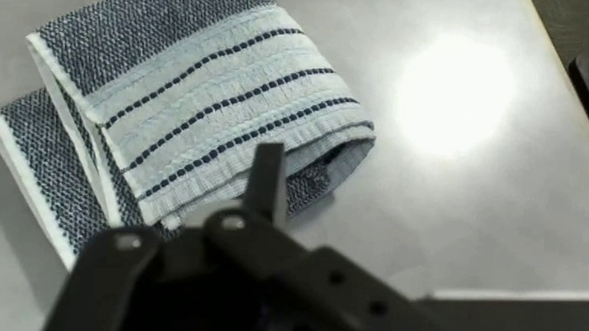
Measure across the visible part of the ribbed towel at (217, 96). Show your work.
Real span ≈ 17.3 cm
Edges: (78, 157), (319, 53)
Apparent span = sqrt((319 - 78)^2 + (157 - 53)^2) = 262 px
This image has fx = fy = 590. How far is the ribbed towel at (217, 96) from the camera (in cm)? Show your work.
Distance = focal length * real span / apparent span = 590 * 17.3 / 262 = 39.0 cm
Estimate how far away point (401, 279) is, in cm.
41.0
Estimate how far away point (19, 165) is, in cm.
36.9
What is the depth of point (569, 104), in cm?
55.4
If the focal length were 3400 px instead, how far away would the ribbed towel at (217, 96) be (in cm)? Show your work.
Distance = focal length * real span / apparent span = 3400 * 17.3 / 262 = 224.5 cm
